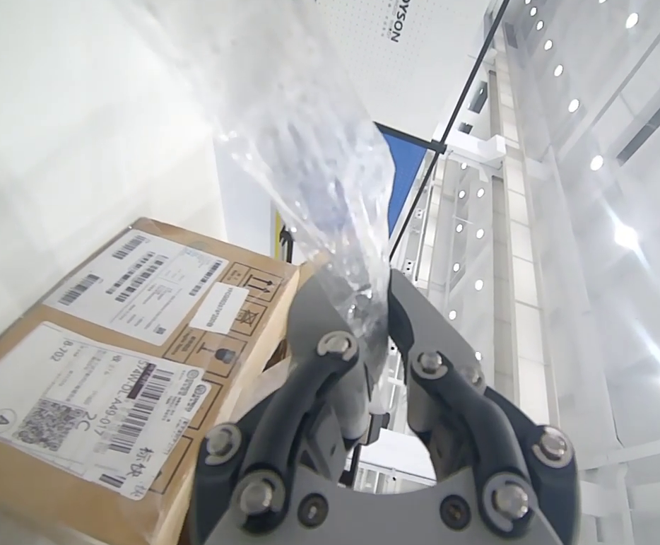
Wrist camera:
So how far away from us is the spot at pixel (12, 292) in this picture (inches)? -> I'd say 9.8 inches.
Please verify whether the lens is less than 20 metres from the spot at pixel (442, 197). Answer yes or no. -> yes
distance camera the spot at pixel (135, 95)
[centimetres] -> 29.2 centimetres, roughly.
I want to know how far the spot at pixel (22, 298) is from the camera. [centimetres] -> It's 25.9 centimetres away.
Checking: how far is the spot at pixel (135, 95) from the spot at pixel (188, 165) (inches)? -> About 4.4 inches, straight-line.
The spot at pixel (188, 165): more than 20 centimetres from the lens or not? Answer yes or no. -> yes
